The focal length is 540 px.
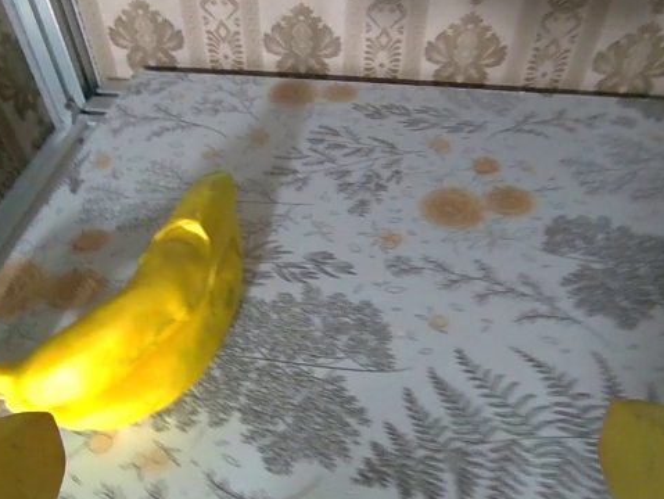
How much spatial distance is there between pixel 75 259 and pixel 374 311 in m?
0.186

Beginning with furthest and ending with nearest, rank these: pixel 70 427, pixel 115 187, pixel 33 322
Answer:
pixel 115 187
pixel 33 322
pixel 70 427

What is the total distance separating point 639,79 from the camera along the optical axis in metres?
0.465

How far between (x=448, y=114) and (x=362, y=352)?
23.8 cm

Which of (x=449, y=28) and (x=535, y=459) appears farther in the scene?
(x=449, y=28)

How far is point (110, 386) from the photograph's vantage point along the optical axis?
22.8 centimetres

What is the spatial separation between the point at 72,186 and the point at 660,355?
0.382m

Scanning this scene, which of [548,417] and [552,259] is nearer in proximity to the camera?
[548,417]

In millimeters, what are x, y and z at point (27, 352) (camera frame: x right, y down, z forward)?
(-163, 55, 284)

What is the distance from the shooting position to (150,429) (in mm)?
257

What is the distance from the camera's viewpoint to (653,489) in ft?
0.270

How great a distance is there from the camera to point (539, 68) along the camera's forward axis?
466mm

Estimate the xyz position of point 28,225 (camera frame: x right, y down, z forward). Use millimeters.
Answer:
(-203, -16, 354)

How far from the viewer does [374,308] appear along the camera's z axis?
12.10 inches

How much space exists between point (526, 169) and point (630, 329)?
5.50 inches

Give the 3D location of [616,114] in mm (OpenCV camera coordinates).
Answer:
(234, -111, 444)

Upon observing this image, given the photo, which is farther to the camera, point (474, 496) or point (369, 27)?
point (369, 27)

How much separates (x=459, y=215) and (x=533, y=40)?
7.71 inches

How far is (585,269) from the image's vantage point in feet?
1.080

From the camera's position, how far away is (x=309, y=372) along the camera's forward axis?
0.918 feet

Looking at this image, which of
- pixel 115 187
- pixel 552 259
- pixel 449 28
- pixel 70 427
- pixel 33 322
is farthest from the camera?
pixel 449 28

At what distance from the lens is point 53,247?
33.6 cm

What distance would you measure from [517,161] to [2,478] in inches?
15.11
